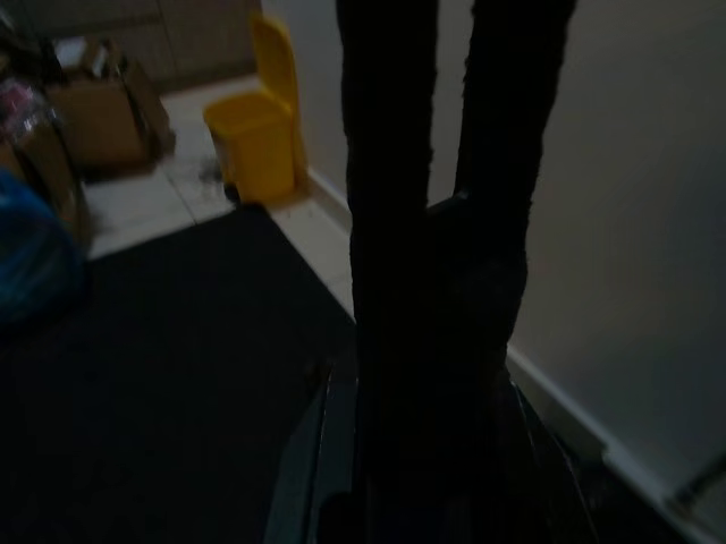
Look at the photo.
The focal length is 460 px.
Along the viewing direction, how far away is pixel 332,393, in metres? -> ~0.079 m.
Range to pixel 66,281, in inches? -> ~39.7 in.
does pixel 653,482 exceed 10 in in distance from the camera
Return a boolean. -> True
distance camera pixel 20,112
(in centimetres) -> ~104.6 cm.
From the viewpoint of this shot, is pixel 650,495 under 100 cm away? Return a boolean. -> True
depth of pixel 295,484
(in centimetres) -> ~6.6 cm.
